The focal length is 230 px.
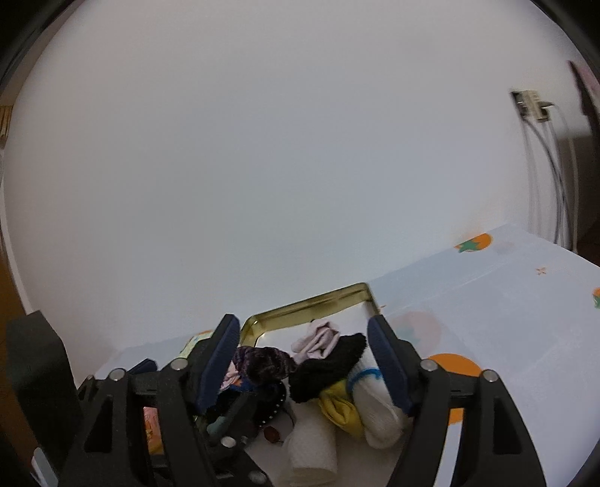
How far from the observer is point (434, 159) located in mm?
355

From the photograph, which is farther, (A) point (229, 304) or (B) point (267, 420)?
(A) point (229, 304)

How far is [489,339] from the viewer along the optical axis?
0.18m

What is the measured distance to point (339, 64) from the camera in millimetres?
296

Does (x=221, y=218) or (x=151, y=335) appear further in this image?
(x=151, y=335)

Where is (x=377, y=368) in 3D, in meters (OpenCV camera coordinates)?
(0.066, 0.097, 0.176)

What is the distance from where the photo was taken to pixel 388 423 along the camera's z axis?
124mm

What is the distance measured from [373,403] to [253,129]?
0.41m

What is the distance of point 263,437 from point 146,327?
0.54 meters

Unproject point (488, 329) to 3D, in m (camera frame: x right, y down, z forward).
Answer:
(0.222, 0.087, 0.198)

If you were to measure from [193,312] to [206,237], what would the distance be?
0.656 feet

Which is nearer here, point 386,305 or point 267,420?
point 267,420

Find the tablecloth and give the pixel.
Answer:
(506, 299)

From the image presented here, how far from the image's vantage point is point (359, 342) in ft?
0.66

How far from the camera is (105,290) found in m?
0.50

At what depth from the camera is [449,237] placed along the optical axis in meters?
0.41

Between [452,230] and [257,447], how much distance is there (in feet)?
1.61

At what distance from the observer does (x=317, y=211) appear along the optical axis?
401mm
